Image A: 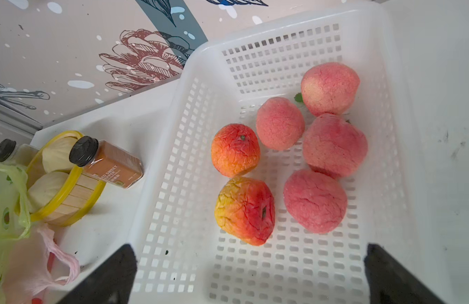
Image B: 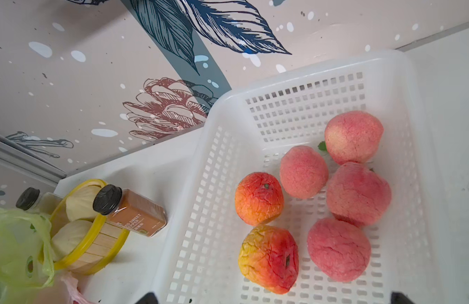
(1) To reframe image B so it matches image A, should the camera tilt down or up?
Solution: Down
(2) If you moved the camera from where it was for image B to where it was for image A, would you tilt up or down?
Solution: Down
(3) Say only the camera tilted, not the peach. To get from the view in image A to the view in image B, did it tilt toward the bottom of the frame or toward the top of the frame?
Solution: Toward the top of the frame
